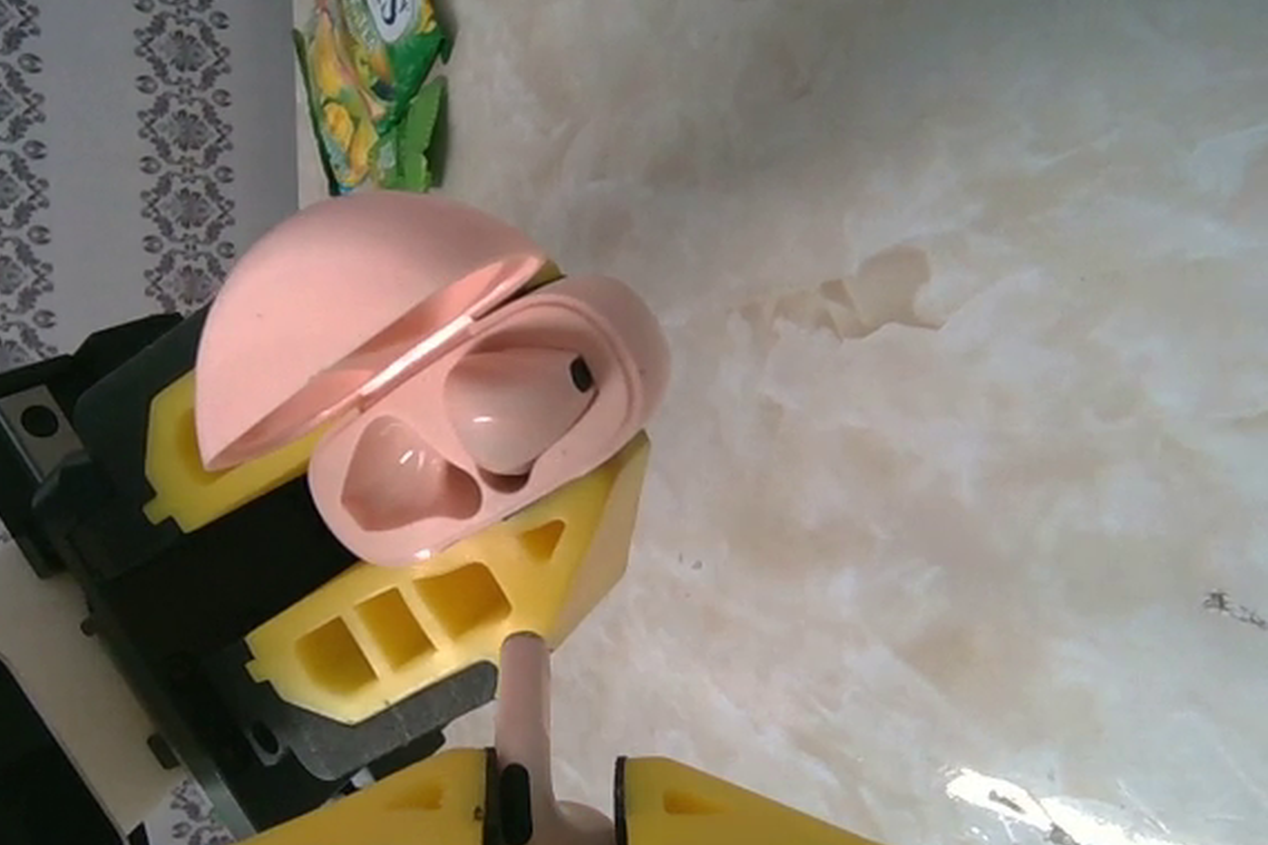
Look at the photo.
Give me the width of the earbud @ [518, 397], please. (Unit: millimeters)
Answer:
Approx. 15 mm
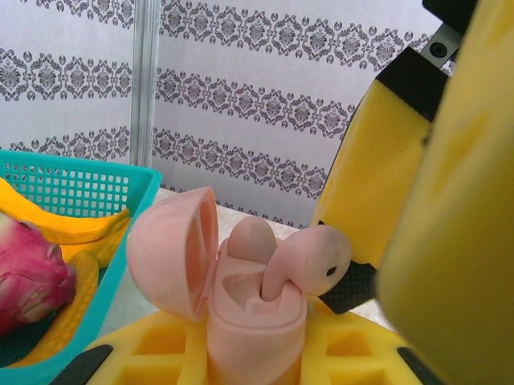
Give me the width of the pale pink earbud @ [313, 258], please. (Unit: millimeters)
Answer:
Approx. 14 mm
